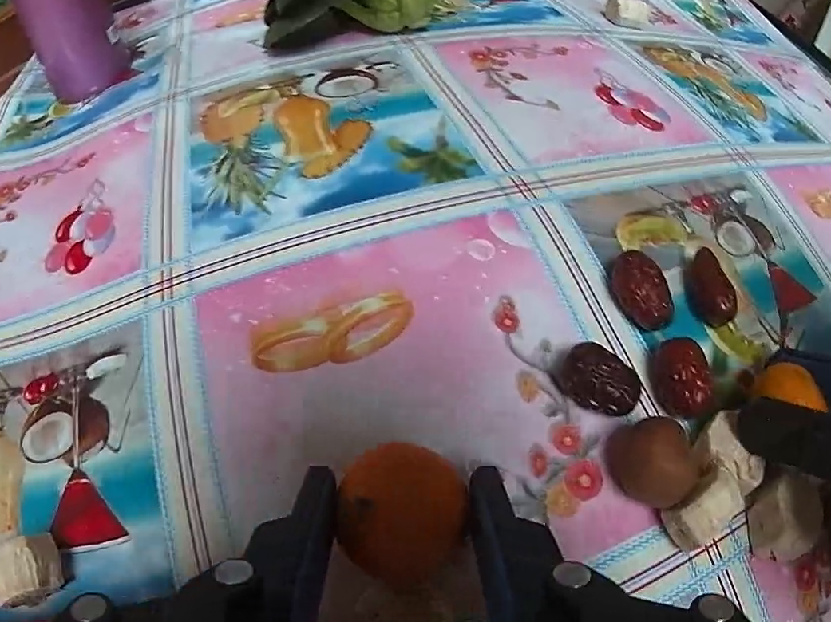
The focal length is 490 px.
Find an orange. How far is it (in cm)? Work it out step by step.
Pixel: (402, 497)
Edges: (359, 566), (439, 456)
Span in pixels = sqrt((439 - 359)**2 + (566 - 456)**2) = 136 px
Real span ~ 3.2 cm
Distance from the camera = focal length * real span / span in pixels = 490 * 3.2 / 136 = 11.5 cm
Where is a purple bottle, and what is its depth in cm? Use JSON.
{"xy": [61, 26], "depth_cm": 20.3}
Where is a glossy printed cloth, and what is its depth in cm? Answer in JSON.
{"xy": [326, 253], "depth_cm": 17.5}
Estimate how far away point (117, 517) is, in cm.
13.0
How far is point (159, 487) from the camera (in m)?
0.14
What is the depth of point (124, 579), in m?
0.12
